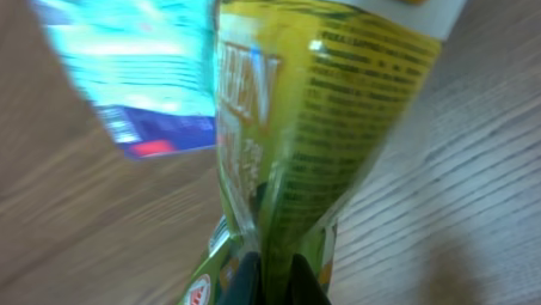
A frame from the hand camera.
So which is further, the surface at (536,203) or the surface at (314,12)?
The surface at (536,203).
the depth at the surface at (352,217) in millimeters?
316 mm.
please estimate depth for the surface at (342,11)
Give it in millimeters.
77 mm.
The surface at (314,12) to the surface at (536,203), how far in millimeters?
281 mm.
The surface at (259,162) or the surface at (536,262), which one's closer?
The surface at (259,162).
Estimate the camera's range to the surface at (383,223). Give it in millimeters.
312 mm.
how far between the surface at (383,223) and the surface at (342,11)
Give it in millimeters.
261 mm.
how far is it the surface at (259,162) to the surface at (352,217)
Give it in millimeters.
246 mm.
